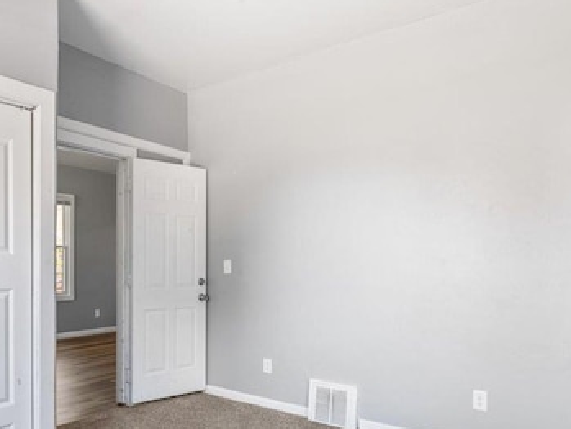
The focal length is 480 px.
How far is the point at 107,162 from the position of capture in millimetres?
7095

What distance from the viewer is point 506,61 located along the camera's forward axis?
3240mm

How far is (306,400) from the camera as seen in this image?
3.68m

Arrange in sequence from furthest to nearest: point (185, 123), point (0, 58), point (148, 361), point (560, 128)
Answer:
1. point (185, 123)
2. point (148, 361)
3. point (560, 128)
4. point (0, 58)

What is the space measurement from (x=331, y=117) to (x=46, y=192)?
86.1 inches

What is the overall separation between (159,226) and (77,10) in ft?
5.60

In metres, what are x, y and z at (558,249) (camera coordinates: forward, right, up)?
(2.99, 1.47, -0.22)

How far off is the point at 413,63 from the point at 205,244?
2138 mm

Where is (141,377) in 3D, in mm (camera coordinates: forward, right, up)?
(3686, -1174, -1330)

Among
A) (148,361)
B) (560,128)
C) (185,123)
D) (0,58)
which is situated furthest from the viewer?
(185,123)

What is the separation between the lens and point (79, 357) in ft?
17.9

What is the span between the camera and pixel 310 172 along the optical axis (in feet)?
12.7

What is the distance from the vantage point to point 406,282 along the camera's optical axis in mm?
3406

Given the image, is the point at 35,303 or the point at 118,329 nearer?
the point at 35,303

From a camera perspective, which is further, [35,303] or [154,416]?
[154,416]

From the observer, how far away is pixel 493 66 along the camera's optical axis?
3.27m

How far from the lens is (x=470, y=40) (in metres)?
3.36

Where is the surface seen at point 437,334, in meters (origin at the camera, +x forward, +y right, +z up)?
(3.28, 0.95, -0.79)

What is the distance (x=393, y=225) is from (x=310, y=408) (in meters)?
1.48

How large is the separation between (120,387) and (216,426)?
97 centimetres

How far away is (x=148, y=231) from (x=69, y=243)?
3.89m

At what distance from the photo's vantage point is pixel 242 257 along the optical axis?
4101mm

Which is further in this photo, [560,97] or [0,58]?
[560,97]
